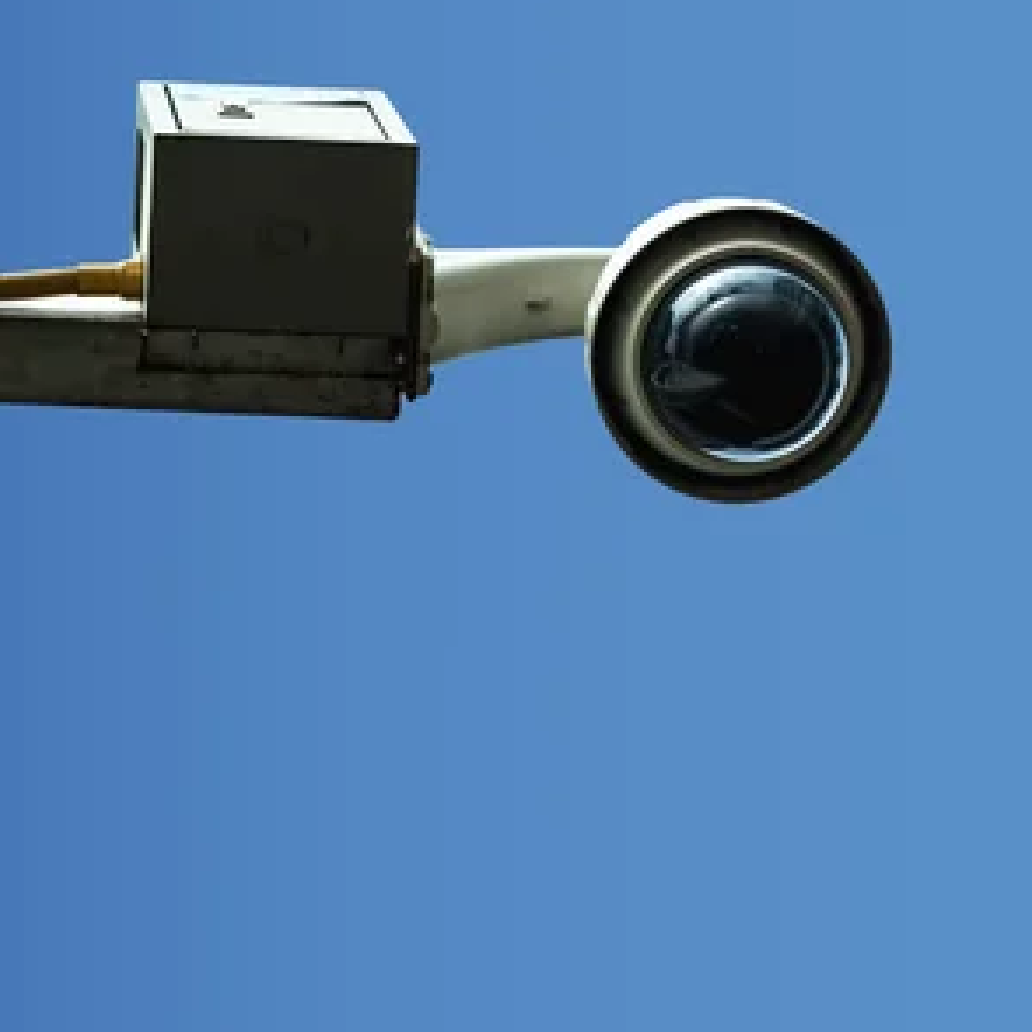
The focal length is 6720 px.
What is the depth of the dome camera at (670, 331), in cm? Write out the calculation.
Edges: (428, 349), (891, 349)
True span ≈ 33.5 cm
Span in pixels = 891 - 428 = 463 px
Distance from the camera = focal length × true span / span in pixels = 6720 × 33.5 / 463 = 486.2 cm
